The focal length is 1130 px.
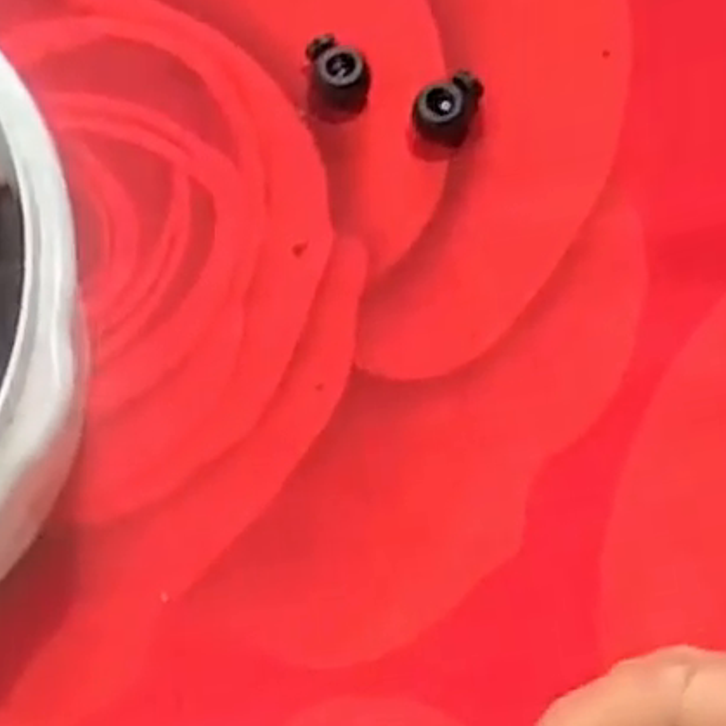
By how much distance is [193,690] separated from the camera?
267mm

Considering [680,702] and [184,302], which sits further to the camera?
[184,302]

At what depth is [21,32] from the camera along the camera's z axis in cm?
31.1

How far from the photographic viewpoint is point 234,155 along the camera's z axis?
0.30 meters

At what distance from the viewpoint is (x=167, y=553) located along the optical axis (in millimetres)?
272

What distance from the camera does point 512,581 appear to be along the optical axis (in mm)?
272

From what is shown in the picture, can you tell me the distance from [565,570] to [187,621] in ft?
0.30

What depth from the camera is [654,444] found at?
0.28 meters

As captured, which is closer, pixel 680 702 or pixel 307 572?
pixel 680 702

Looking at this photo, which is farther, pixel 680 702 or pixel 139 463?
pixel 139 463

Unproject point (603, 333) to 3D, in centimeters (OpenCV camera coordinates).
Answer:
(6.0, -0.7, 28.3)

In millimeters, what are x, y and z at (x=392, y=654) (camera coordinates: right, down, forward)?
(7, 71, 272)

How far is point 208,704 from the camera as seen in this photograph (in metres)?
0.27

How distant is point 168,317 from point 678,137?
0.463 ft

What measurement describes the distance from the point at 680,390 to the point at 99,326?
14.6cm

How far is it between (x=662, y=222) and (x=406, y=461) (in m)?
0.09

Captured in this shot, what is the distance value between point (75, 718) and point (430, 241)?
0.15m

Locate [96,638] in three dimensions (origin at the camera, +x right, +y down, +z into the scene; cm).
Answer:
(-6.3, 6.6, 26.7)

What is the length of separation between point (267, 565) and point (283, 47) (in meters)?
0.14

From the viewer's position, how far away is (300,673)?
27.0cm

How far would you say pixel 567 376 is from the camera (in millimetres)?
281
